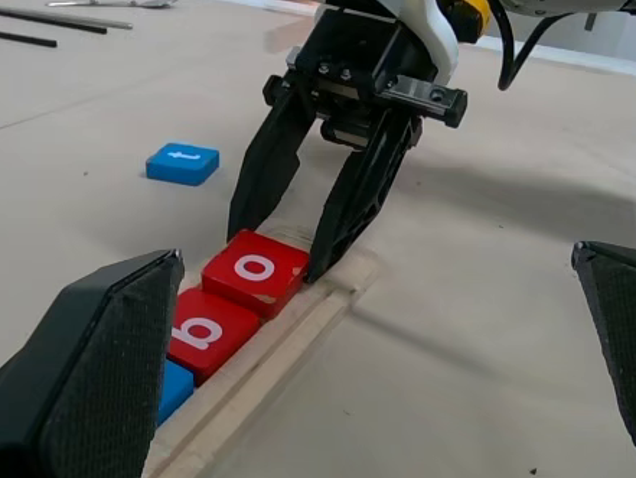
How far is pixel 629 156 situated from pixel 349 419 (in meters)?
0.326

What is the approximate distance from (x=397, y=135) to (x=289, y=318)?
0.274 feet

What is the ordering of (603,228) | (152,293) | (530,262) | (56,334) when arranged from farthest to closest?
(603,228), (530,262), (152,293), (56,334)

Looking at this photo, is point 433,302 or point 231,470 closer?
point 231,470

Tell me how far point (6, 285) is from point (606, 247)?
0.200m

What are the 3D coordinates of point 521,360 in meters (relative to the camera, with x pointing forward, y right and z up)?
(0.196, 0.071, -0.043)

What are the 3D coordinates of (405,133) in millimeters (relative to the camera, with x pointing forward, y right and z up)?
(229, 36, 43)

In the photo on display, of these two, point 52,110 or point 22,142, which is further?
point 52,110

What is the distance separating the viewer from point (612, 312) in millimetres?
88

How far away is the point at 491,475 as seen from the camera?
0.501ft

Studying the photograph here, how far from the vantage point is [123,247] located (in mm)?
236

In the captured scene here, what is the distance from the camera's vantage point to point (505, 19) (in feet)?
0.861

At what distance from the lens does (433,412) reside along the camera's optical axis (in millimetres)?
172

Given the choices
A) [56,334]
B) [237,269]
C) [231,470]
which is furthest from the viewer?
[237,269]

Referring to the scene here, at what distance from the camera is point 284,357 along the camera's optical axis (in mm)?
184

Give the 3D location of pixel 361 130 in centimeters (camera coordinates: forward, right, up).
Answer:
(23.7, 1.8, 4.5)

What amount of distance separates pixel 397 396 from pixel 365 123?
11.3cm

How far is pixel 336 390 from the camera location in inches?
6.97

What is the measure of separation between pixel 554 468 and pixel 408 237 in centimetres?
12.7

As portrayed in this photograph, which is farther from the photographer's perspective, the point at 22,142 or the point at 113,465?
the point at 22,142

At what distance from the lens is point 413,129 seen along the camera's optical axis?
231 millimetres

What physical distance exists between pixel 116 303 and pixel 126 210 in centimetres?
19.7

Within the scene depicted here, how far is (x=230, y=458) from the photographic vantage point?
15.2cm
